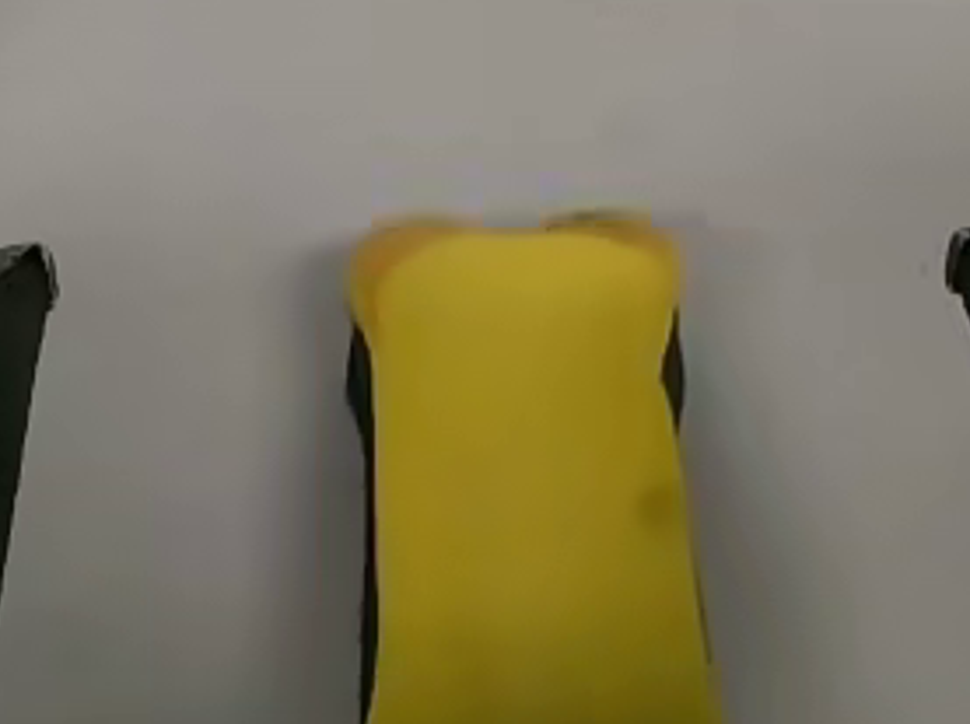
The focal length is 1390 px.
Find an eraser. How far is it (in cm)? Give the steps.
Position in the image: (544, 564)
Edges: (364, 583), (700, 577)
Size in the image = sqrt((700 - 364)^2 + (583 - 577)^2) = 336 px
Physical size: about 3.2 cm
Depth = focal length * physical size / size in the image = 1390 * 3.2 / 336 = 13.2 cm
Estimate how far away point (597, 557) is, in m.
0.134
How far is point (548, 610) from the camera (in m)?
0.132
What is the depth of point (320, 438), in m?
0.159
